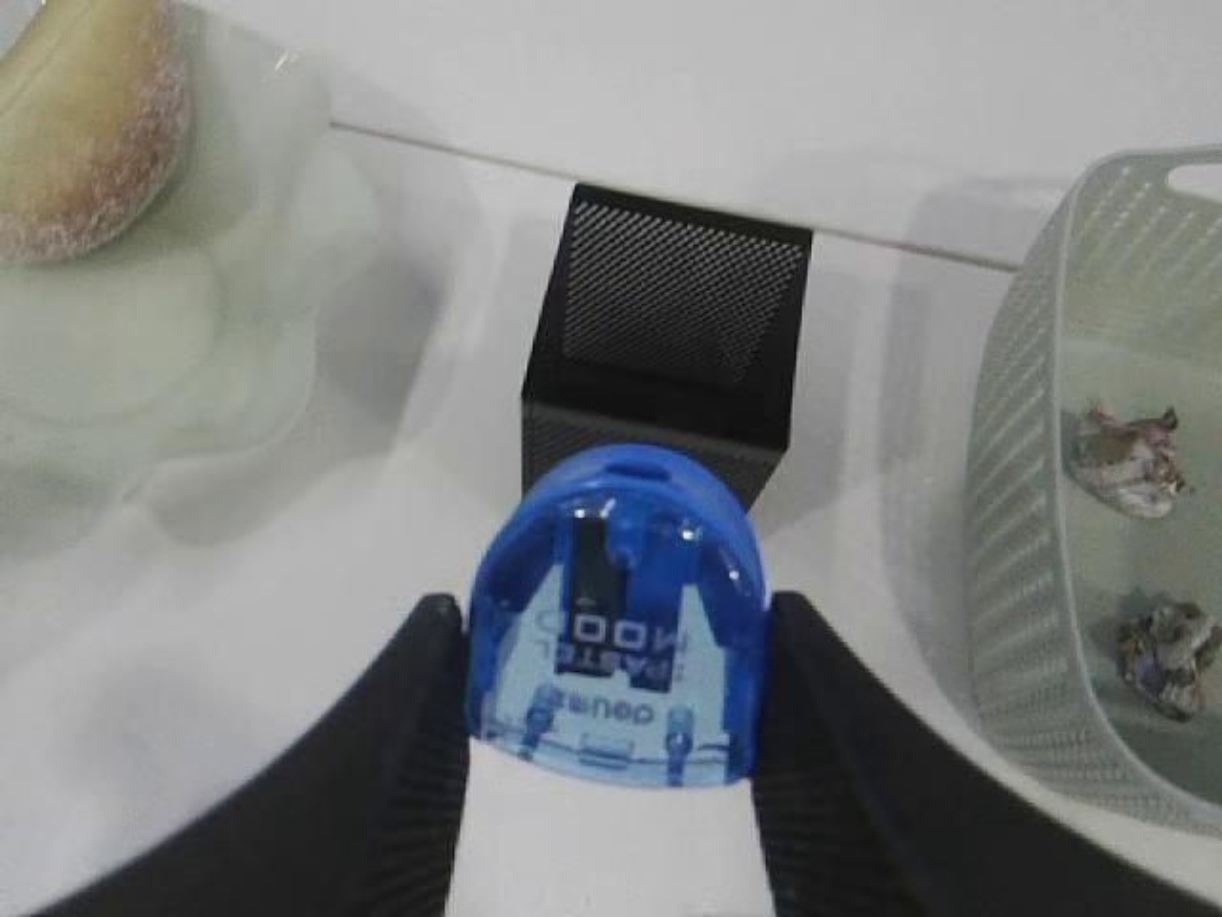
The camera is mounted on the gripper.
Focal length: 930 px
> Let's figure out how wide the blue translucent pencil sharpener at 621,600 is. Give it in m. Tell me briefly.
The width across the blue translucent pencil sharpener at 621,600 works out to 0.035 meters.
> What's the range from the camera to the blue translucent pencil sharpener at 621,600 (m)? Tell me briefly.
From the lens, the blue translucent pencil sharpener at 621,600 is about 0.109 meters away.
